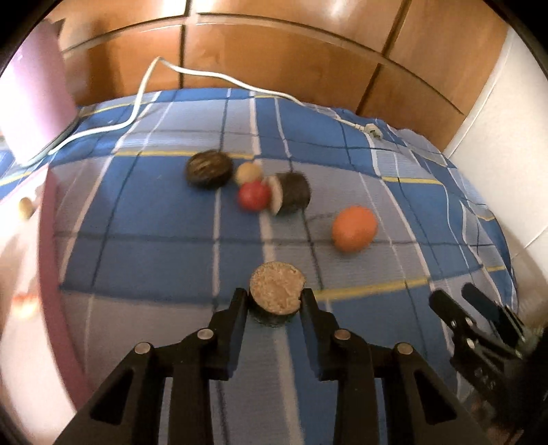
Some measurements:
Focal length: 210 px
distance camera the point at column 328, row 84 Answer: 334 millimetres.
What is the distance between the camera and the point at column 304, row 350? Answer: 121 millimetres.
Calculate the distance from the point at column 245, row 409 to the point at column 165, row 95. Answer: 424 millimetres.
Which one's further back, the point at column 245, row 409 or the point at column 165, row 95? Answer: The point at column 165, row 95.
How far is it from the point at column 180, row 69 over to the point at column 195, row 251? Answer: 302 millimetres.
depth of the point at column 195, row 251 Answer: 145 millimetres.
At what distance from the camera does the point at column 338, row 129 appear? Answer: 265 millimetres.
